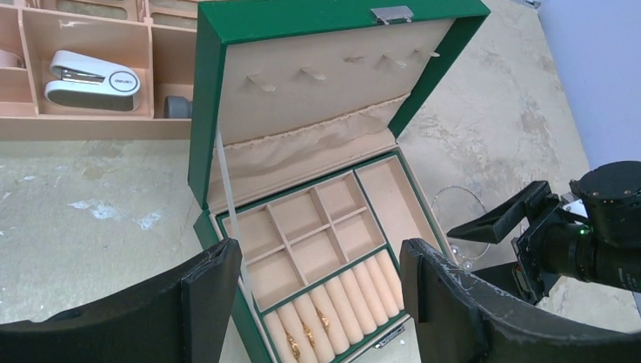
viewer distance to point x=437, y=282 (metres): 0.10
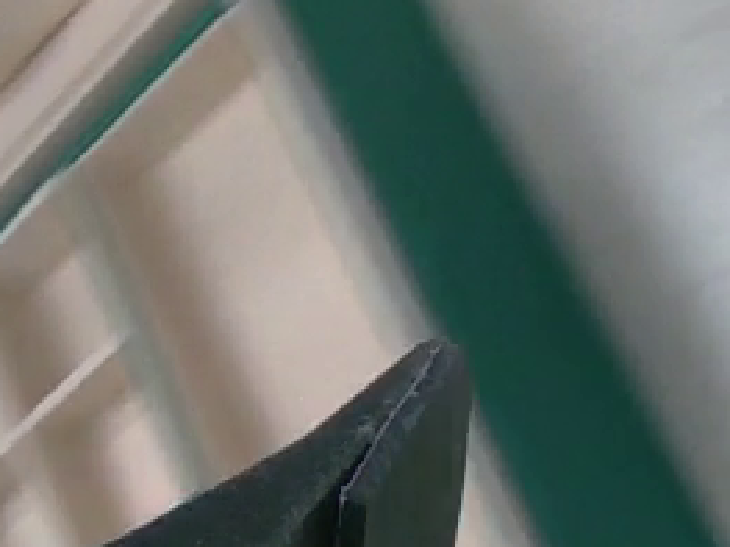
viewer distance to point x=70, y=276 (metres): 0.32
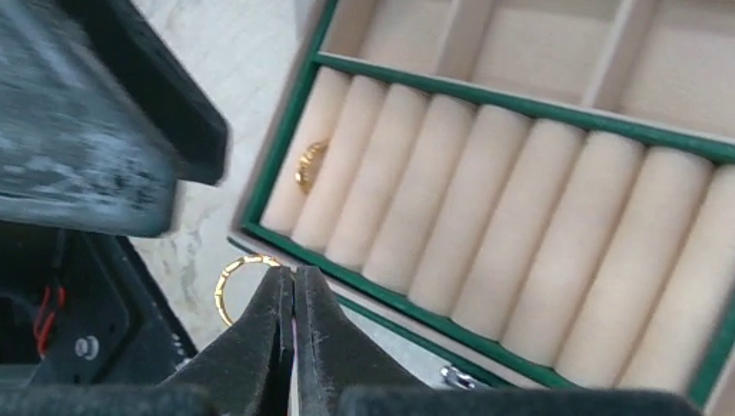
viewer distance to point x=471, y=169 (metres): 0.19
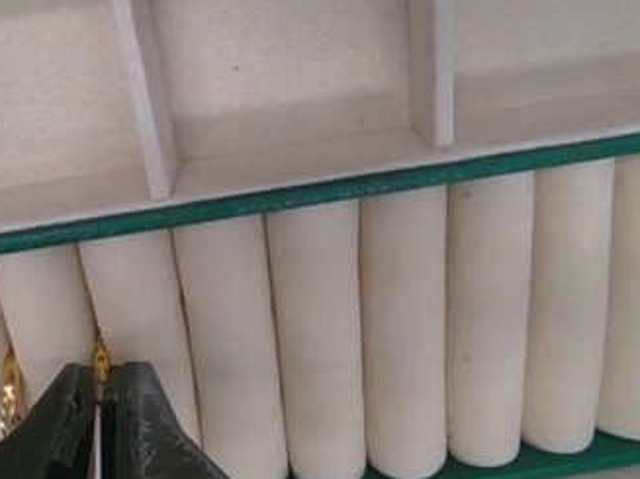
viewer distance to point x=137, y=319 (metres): 0.15
